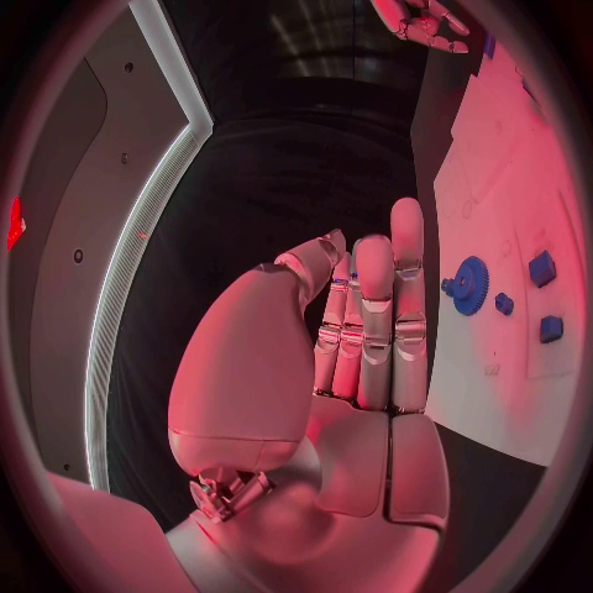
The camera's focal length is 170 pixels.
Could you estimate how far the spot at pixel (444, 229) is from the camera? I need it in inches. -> 9.3 inches
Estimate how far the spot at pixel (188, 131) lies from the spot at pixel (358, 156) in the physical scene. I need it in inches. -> 58.1 inches
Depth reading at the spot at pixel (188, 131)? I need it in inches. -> 40.6 inches
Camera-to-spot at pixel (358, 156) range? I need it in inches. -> 31.9 inches
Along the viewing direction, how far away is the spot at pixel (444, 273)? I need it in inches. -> 8.9 inches
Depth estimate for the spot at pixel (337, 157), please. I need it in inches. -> 32.7 inches
